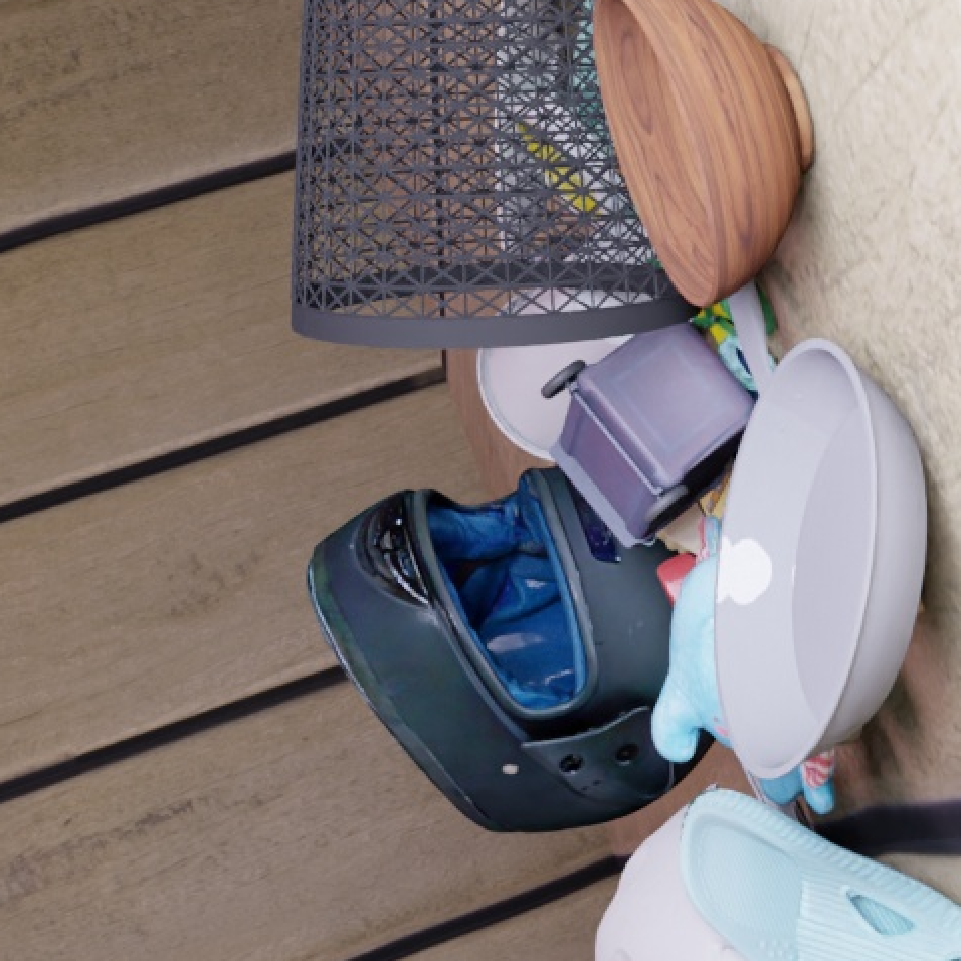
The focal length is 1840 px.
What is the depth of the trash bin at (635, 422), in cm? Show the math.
Edge pixels: (571, 485), (722, 360)
True size parallel to the image plane ≈ 11.3 cm
Size in pixels = sqrt((722 - 571)^2 + (485 - 360)^2) = 196 px
Depth = focal length * true size / size in pixels = 1840 * 11.3 / 196 = 106.1 cm
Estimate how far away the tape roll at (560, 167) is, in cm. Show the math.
Edge pixels: (517, 117), (599, 215)
True size parallel to the image plane ≈ 7.8 cm
Size in pixels = sqrt((599 - 517)^2 + (215 - 117)^2) = 128 px
Depth = focal length * true size / size in pixels = 1840 * 7.8 / 128 = 112.1 cm
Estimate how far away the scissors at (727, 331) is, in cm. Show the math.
Edge pixels: (698, 309), (761, 389)
True size parallel to the image plane ≈ 5.7 cm
Size in pixels = sqrt((761 - 698)^2 + (389 - 309)^2) = 102 px
Depth = focal length * true size / size in pixels = 1840 * 5.7 / 102 = 102.8 cm
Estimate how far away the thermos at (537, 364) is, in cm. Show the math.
Edge pixels: (667, 290), (537, 460)
True size parallel to the image plane ≈ 14.0 cm
Size in pixels = sqrt((667 - 537)^2 + (460 - 290)^2) = 214 px
Depth = focal length * true size / size in pixels = 1840 * 14.0 / 214 = 120.4 cm
